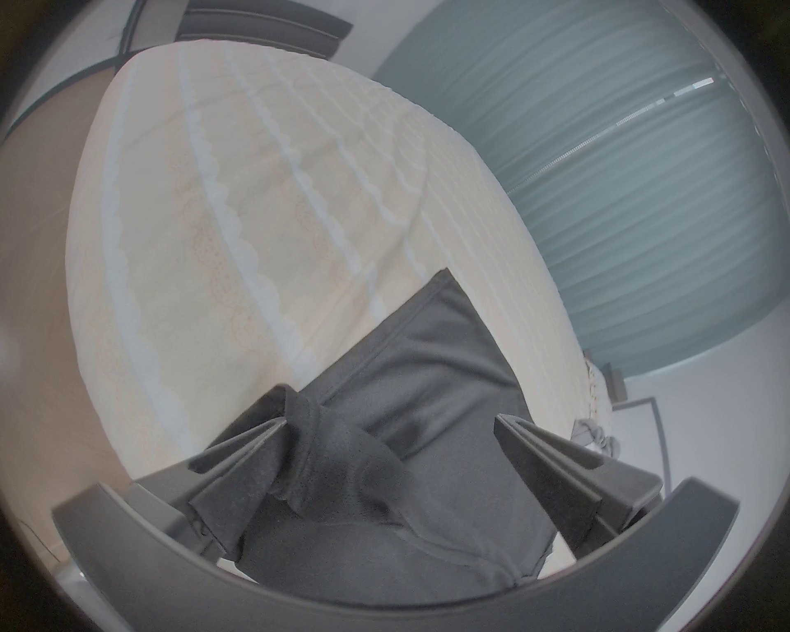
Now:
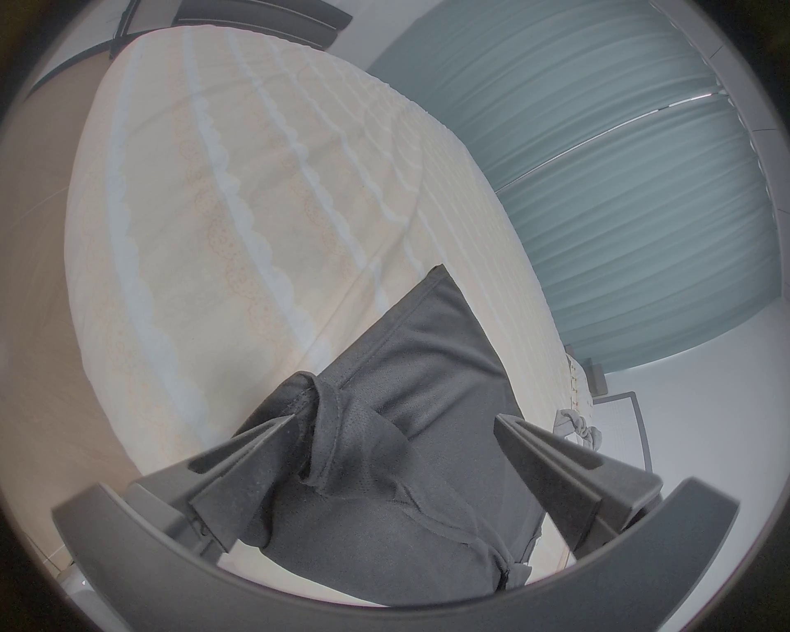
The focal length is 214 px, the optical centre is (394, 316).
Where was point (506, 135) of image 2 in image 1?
[515, 136]
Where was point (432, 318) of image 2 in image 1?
[434, 326]
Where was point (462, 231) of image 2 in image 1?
[470, 234]
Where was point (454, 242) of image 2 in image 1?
[461, 244]
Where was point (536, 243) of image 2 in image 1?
[548, 245]
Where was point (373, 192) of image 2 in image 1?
[372, 195]
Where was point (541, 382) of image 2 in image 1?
[558, 390]
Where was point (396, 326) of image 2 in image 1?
[393, 336]
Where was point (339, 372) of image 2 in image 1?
[324, 387]
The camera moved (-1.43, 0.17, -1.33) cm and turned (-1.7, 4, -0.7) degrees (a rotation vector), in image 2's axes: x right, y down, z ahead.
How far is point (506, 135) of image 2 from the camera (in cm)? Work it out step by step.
In image 1: (515, 136)
Lens distortion: too large to triangulate
Depth by eye: about 108.7 cm
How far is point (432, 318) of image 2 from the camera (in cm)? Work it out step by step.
In image 1: (434, 326)
Lens distortion: small
Without the rotation = (434, 326) rotated by (1.7, -4, 0.7) degrees = (419, 320)
Disparity in x = 419 - 432 = -13 px
Pixels from centre = 419 - 394 = 25 px
Depth = (focal length * move right - pixels from centre * move ahead) / disparity = (214 * (-1.43) - 25 * (-1.33)) / (-13) = (-306.02 - (-33.25)) / (-13) = -272.77 / (-13) = 21.0 cm
